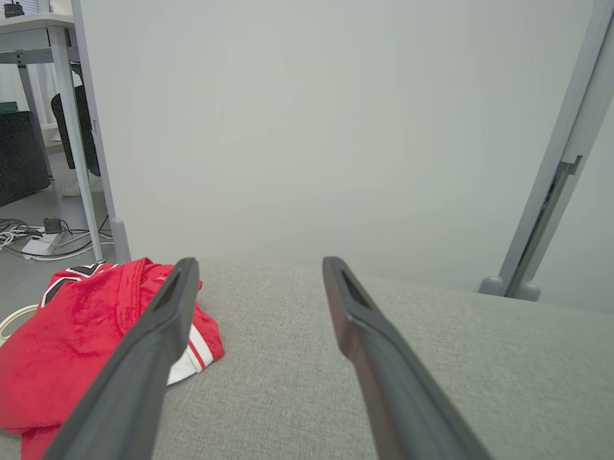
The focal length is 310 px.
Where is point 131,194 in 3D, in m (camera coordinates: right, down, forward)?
(-0.472, -0.097, 0.795)

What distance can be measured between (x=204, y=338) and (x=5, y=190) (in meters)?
1.969

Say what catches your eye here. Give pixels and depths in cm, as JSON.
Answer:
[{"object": "garment", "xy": [70, 339], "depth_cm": 21.1}]

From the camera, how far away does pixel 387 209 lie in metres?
0.698

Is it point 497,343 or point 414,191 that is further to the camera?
point 414,191

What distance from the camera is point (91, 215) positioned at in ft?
3.263

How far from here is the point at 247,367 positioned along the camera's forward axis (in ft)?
0.840

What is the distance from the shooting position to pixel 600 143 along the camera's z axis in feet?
1.919

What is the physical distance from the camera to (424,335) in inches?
12.38

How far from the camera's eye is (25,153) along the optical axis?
1581mm

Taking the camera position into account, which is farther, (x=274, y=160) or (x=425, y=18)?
(x=274, y=160)

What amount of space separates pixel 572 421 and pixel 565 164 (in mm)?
534

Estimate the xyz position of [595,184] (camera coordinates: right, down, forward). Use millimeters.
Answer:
(516, -80, 610)

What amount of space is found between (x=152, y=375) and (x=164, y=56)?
0.763 meters

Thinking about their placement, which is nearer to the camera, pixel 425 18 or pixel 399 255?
pixel 425 18

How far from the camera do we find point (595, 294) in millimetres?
685

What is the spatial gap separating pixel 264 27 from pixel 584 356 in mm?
675

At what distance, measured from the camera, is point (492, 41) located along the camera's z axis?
0.559m
